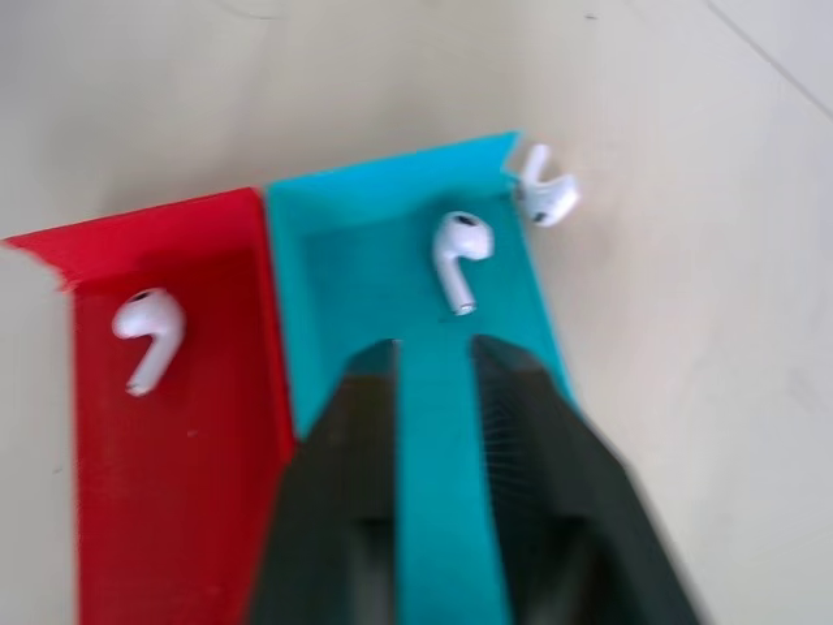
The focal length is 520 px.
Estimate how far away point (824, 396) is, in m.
0.165
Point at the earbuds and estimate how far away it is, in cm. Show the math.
Pixel: (146, 331)
Edge pixels: (141, 292), (161, 377)
Span in the image = √((161 − 141)² + (377 − 292)²) = 87 px
Real span ≈ 2.8 cm
Depth = focal length × real span / span in the image = 520 × 2.8 / 87 = 16.7 cm
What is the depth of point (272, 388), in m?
0.163
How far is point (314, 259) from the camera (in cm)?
17.4
